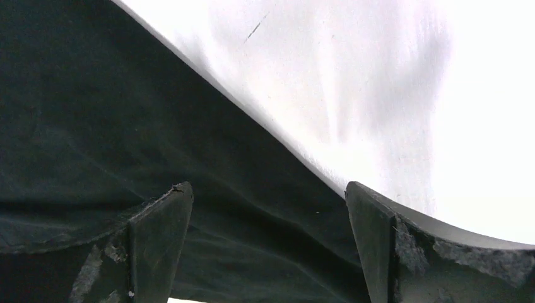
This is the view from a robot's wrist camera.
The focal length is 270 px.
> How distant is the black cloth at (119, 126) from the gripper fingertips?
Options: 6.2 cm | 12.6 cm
12.6 cm
